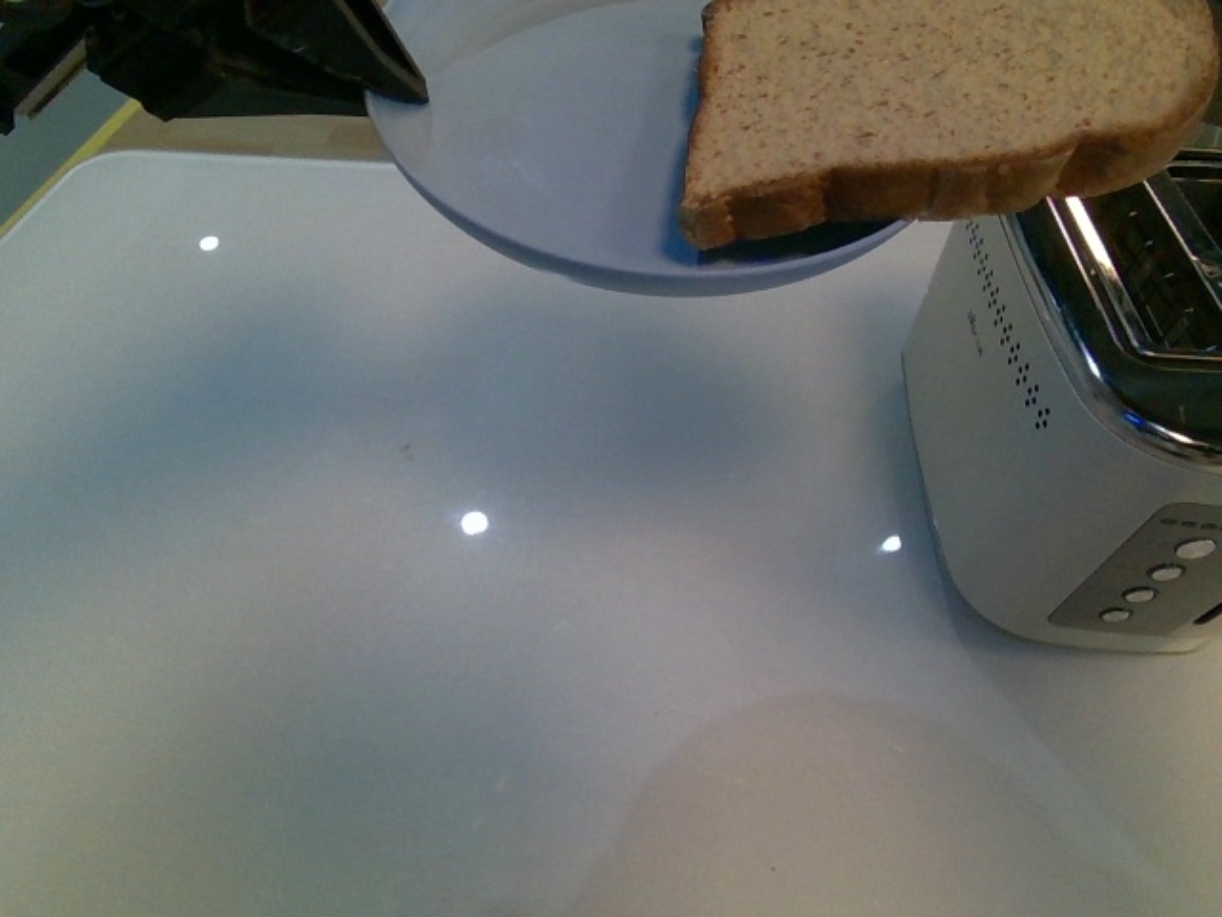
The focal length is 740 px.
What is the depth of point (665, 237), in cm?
23.7
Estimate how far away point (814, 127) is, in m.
0.217
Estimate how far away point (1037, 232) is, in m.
0.364
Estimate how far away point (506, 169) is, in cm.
25.1
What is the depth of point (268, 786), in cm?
38.9
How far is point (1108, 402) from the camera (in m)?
0.301
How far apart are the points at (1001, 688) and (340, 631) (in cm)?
38.4
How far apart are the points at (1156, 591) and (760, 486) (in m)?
0.217
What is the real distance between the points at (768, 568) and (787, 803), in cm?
14.8
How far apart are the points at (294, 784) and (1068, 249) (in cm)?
46.4
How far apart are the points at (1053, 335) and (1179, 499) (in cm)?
8.3
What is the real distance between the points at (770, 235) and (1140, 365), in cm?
19.0
